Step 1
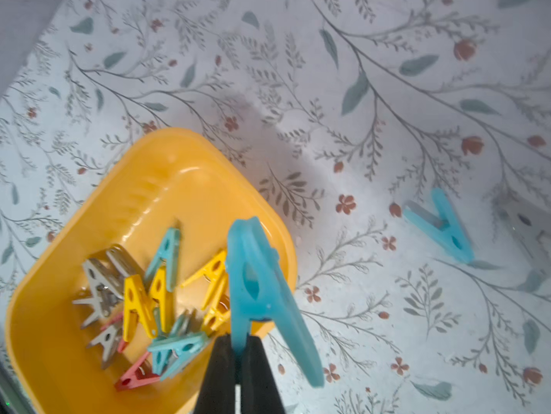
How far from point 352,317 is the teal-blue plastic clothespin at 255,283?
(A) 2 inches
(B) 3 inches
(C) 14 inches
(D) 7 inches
D
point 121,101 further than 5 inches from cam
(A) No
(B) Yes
B
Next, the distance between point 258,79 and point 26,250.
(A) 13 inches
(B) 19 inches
A
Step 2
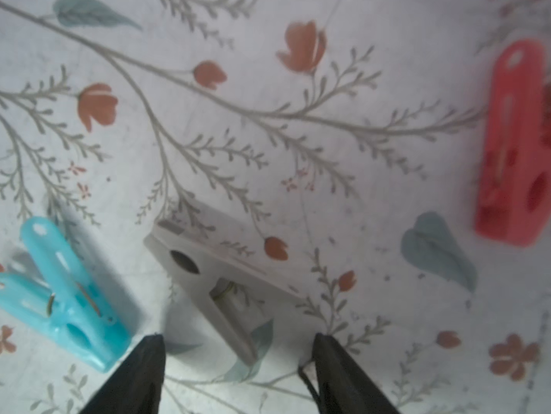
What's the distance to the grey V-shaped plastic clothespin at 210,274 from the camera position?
3 inches.
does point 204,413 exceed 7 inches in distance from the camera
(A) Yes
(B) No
B
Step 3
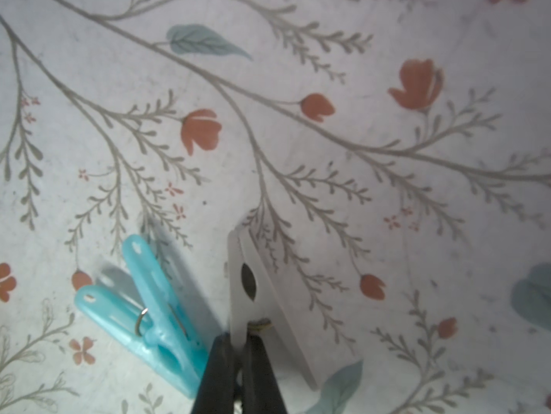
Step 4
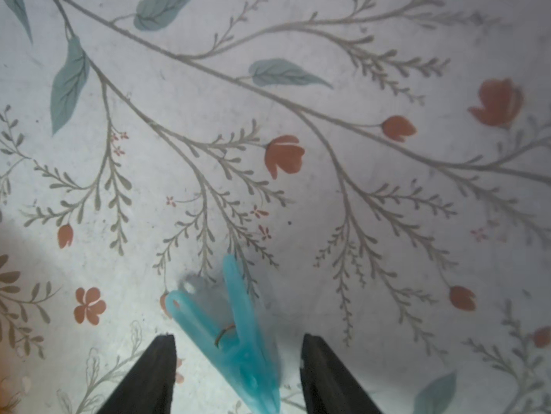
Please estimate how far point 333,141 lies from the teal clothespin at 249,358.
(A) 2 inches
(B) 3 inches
B
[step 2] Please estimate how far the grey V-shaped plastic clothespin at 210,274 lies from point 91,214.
2 inches.
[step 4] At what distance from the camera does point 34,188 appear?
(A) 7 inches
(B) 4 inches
B
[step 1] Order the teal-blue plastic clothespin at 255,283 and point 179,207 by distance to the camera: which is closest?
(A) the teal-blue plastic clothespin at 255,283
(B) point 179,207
A
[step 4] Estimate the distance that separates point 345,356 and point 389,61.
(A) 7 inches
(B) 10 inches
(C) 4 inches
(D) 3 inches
C
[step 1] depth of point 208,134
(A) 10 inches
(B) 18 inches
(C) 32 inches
A
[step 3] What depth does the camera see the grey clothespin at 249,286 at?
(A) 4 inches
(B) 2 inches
A
